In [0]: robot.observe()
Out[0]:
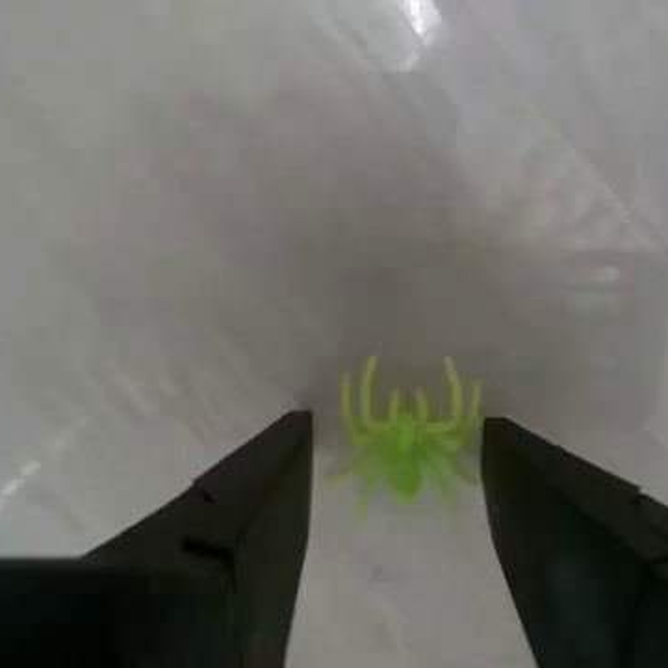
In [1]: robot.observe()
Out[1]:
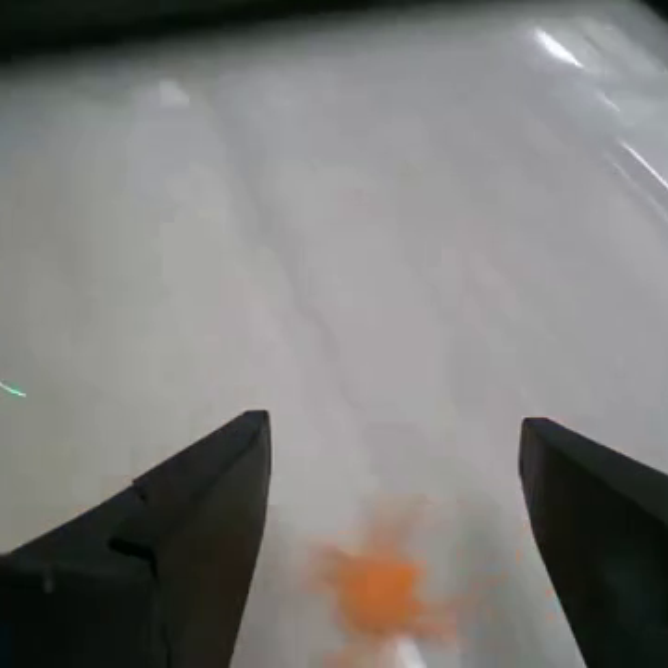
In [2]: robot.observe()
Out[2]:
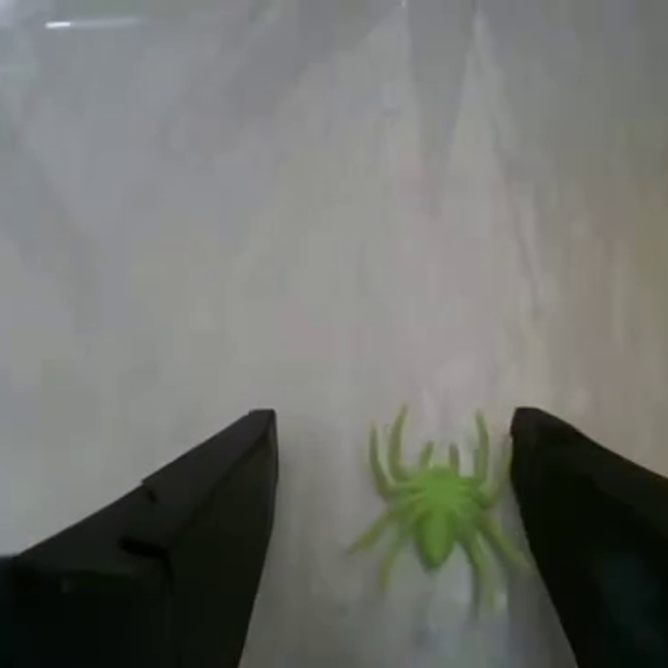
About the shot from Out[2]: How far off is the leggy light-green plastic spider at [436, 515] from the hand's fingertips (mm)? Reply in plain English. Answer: The separation between the fingertips and the leggy light-green plastic spider at [436, 515] measures 15 mm.
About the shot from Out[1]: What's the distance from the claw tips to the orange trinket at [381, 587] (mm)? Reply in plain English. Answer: The orange trinket at [381, 587] lies roughly 33 mm from the fingertips.
